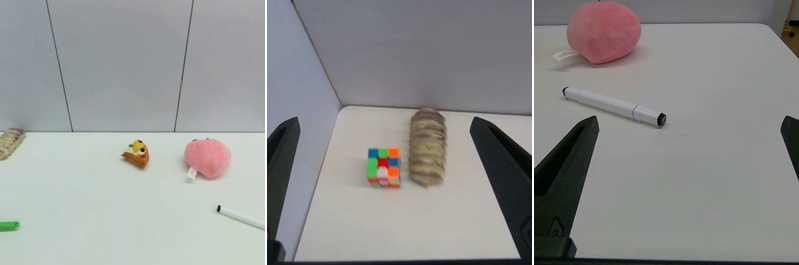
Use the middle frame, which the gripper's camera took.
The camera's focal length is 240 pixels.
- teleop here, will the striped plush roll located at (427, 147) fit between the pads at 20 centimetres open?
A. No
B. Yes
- B
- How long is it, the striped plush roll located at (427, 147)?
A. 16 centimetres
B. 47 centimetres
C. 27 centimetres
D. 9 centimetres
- A
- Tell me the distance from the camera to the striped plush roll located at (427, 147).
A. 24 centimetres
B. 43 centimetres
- B
